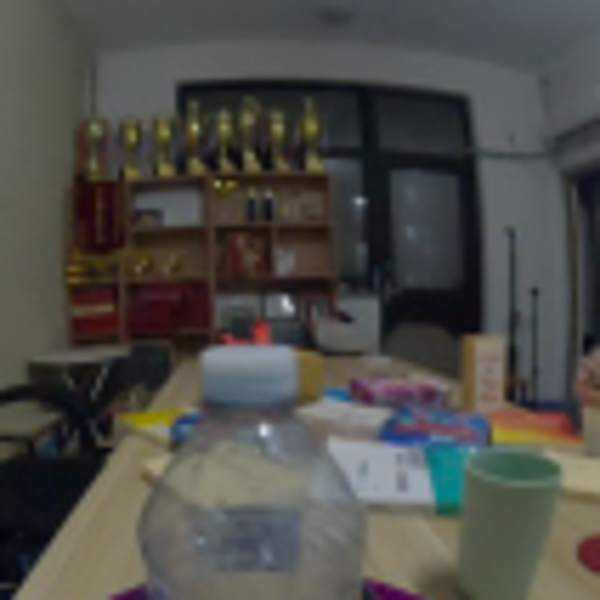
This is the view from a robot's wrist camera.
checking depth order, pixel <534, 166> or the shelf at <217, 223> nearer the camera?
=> the shelf at <217, 223>
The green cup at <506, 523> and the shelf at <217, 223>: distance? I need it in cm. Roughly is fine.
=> 329 cm
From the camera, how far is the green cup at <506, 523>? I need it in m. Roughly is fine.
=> 0.31 m
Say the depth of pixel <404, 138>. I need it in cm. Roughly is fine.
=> 389 cm
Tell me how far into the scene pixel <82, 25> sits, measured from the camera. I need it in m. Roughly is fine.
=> 3.00 m
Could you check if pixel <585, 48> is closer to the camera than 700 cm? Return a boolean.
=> true
